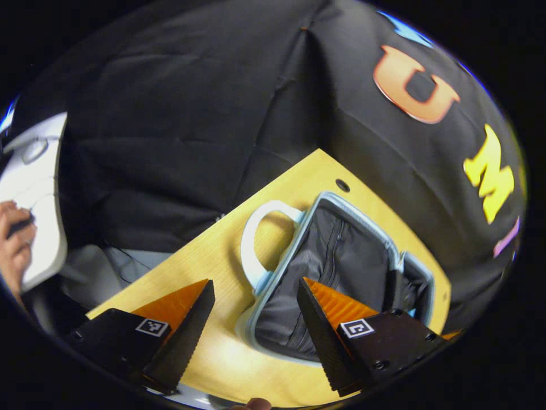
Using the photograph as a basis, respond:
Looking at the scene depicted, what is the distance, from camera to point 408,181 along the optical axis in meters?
0.502

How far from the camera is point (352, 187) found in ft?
1.738

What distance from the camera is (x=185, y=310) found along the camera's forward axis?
8.1cm

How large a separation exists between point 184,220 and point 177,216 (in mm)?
43

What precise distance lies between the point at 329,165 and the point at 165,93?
1.843 feet

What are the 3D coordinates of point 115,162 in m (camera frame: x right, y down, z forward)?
(-0.574, -0.186, 0.464)

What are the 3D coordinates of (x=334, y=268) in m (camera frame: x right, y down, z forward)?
(0.093, 0.106, 0.245)

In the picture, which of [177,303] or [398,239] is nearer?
[177,303]

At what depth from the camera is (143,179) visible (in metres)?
0.586

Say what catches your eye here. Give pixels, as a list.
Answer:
- side desk [43,188]

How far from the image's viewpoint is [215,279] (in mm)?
188

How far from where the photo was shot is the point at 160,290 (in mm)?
148

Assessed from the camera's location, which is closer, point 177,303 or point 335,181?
point 177,303

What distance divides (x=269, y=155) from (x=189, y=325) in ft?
2.302

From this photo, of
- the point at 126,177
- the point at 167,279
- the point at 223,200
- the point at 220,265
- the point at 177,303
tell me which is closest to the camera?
the point at 177,303

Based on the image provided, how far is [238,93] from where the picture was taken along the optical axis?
18.64 inches

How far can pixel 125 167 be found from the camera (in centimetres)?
51.2

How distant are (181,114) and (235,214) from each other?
0.450 m
